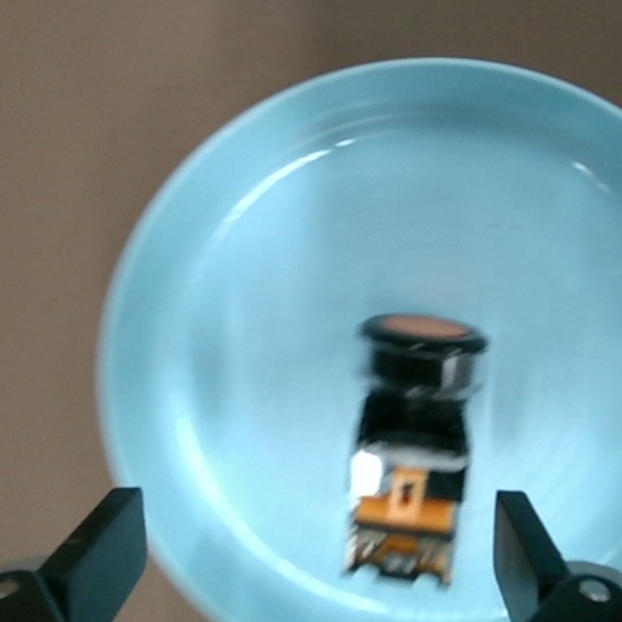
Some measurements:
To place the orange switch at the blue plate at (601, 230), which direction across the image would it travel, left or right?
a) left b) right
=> b) right
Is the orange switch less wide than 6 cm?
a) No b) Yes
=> b) Yes
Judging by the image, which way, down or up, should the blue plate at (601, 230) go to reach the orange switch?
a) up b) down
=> b) down
